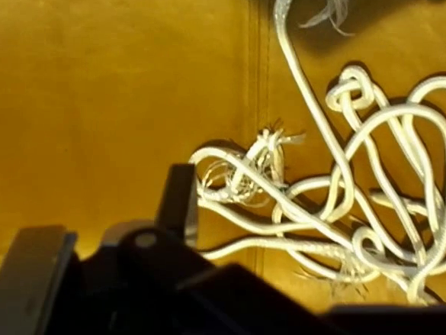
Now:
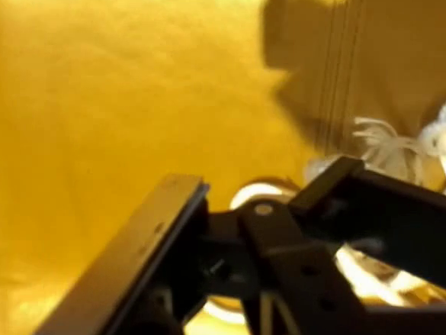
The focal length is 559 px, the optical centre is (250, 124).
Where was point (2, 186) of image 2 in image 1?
out of view
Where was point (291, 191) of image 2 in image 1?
[233, 149]
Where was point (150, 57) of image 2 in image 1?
[107, 52]
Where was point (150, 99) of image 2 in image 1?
[111, 86]
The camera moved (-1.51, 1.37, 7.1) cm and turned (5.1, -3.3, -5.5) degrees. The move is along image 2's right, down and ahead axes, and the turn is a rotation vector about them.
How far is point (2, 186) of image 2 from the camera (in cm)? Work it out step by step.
Match in image 1: out of view, so can't triangulate
Depth ≈ 33.6 cm
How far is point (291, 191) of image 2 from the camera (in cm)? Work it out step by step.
Match in image 1: (233, 149)
Lens distortion: small
Corrected for the turn = (233, 149) rotated by (-5.1, 3.3, 5.5) degrees = (260, 199)
Disparity in x = 260 − 291 = -31 px
Pixels from centre = 260 − 250 = 10 px
Depth = (focal length × move right − pixels from centre × move ahead) / disparity = (559 × (-1.51) − 10 × 7.1) / (-31) = (-844.09 − 71) / (-31) = -915.09 / (-31) = 29.5 cm
